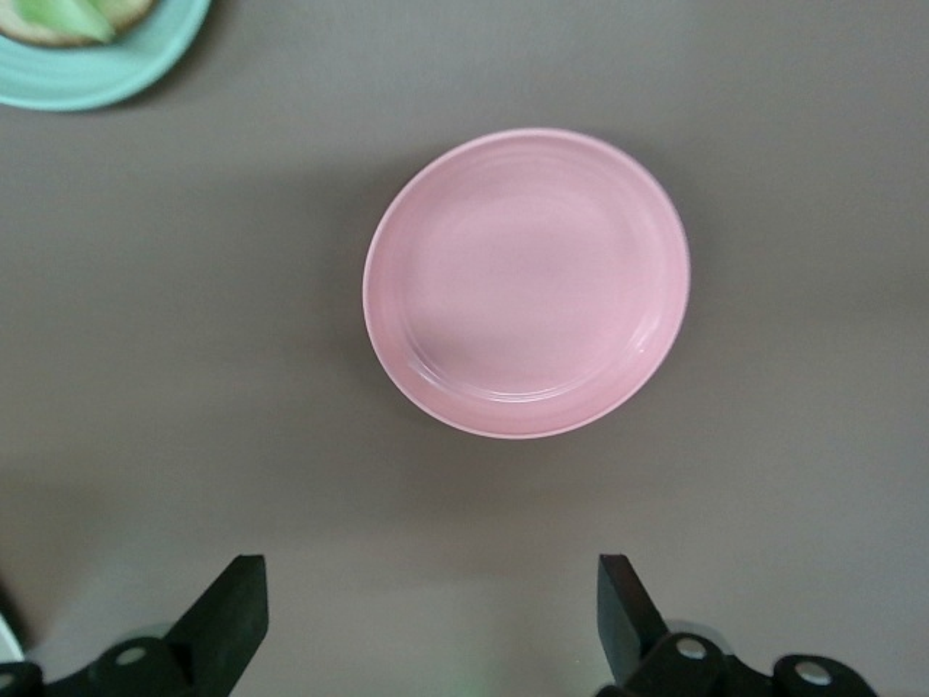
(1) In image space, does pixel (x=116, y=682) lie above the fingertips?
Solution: no
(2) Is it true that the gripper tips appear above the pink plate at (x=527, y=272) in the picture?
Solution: no
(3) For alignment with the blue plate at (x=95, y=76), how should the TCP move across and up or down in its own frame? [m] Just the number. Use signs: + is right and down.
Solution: [-0.183, -0.194]
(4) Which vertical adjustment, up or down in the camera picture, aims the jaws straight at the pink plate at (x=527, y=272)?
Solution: up
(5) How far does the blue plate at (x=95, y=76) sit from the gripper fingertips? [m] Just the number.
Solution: 0.302
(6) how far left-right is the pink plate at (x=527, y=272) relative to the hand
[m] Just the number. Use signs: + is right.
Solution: 0.047
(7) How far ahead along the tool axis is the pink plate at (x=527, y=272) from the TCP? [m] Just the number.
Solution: 0.204
